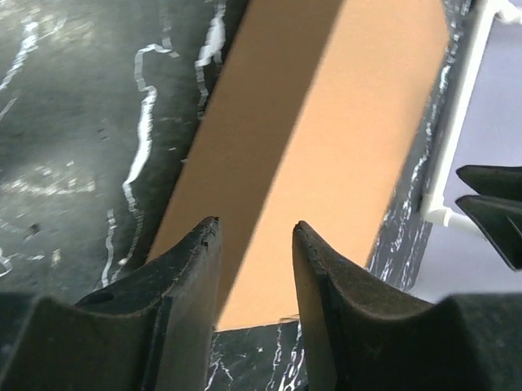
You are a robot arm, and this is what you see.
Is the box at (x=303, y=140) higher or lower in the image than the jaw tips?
higher
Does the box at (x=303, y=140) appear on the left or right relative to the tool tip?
right
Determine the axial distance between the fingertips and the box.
5.9 centimetres
